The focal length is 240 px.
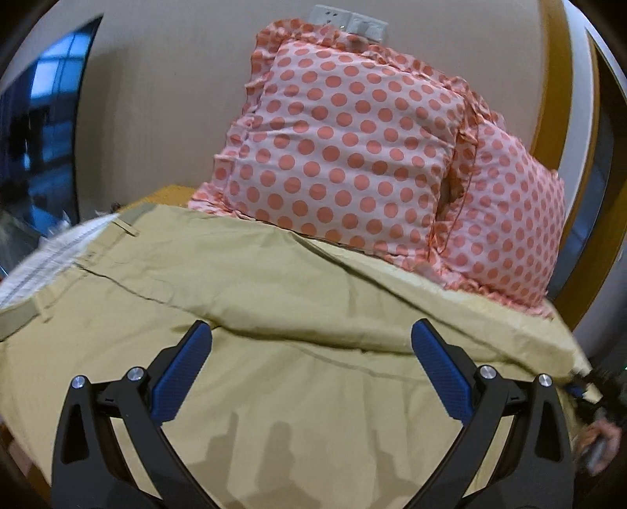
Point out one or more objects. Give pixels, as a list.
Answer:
- wall socket (345, 19)

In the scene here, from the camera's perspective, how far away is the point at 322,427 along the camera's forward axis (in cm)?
15.5

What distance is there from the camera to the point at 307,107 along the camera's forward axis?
14.57 inches

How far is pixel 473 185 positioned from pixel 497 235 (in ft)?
0.407

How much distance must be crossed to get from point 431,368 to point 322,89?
0.447m

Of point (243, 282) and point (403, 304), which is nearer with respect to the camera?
point (243, 282)

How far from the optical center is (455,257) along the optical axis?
0.450 m

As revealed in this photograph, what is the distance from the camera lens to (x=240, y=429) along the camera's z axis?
0.137 metres

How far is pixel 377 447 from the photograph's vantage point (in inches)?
5.70

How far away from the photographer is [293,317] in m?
0.229

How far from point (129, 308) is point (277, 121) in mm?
376

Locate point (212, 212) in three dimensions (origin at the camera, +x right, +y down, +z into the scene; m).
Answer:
(-0.189, -0.085, 0.424)

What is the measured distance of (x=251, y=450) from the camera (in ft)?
0.412

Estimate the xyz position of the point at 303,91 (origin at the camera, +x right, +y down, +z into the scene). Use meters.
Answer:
(-0.016, -0.303, 0.363)

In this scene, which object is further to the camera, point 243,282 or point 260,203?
point 260,203

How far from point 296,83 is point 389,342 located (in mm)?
447

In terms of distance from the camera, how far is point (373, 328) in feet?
0.801

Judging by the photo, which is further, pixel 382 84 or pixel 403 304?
pixel 382 84
